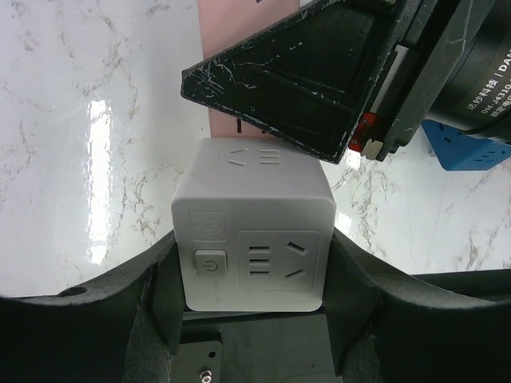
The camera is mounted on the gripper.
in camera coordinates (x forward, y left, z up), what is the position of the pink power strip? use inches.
(5.3, 0.5, 2.9)
